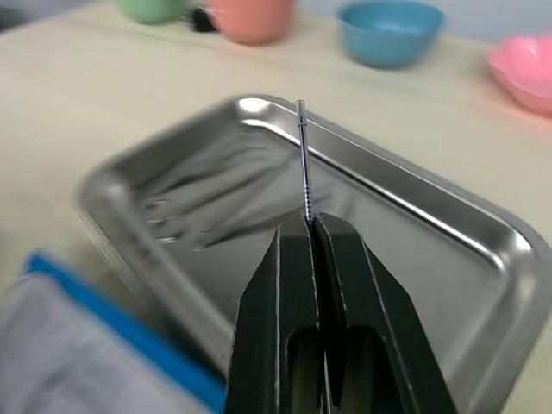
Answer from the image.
1. camera distance: pixel (130, 155) less than pixel (357, 235)?
A: No B: Yes
A
2. Check: pixel (312, 255) nearer than 44mm to camera?
A: No B: Yes
A
3. Checking: how far is pixel (116, 172) from my camera right now?
A: 298mm B: 472mm C: 747mm D: 1181mm
A
